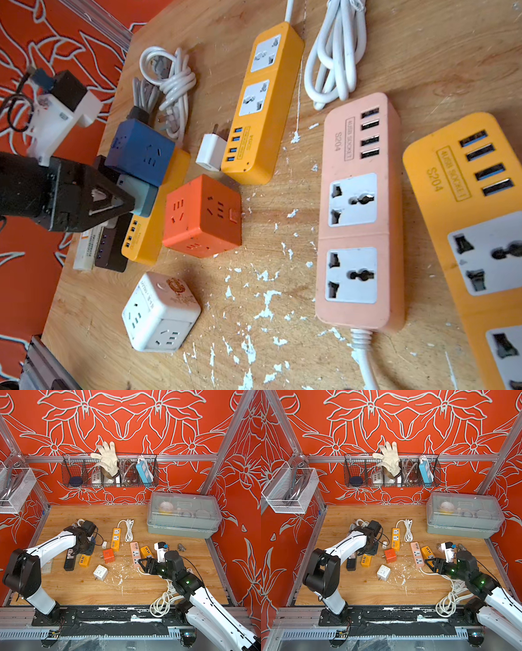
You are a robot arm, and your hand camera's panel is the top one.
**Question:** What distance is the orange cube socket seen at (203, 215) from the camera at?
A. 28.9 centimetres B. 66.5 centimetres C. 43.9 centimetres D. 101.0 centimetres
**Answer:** A. 28.9 centimetres

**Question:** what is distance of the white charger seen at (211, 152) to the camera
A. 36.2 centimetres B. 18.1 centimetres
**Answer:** A. 36.2 centimetres

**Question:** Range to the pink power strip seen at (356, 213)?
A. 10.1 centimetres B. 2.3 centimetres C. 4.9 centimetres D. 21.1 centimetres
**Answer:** D. 21.1 centimetres

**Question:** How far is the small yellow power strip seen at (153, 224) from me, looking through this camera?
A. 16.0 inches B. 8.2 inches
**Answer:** A. 16.0 inches

